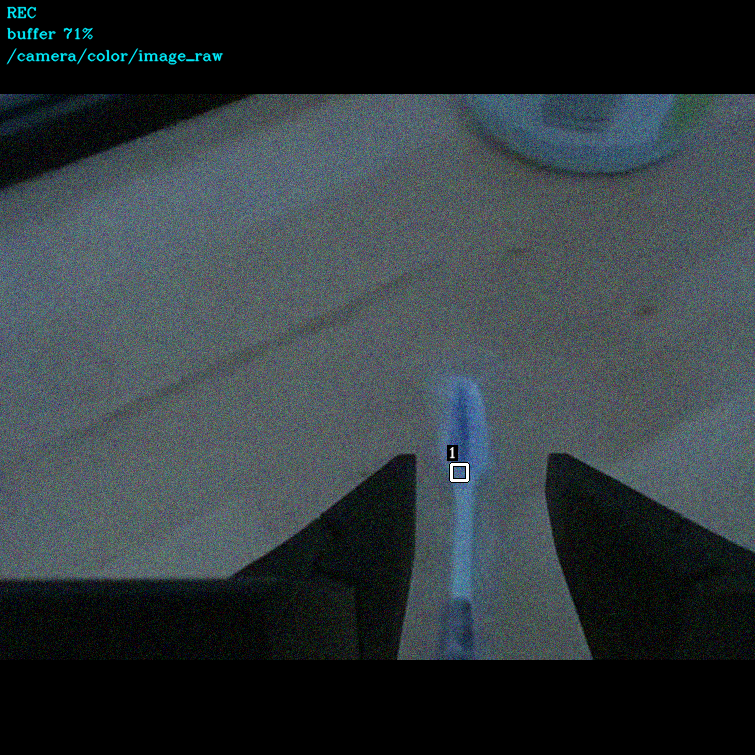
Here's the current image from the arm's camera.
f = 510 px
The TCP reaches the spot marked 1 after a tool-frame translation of zero centimetres to the left, three centimetres down and four centimetres forward.
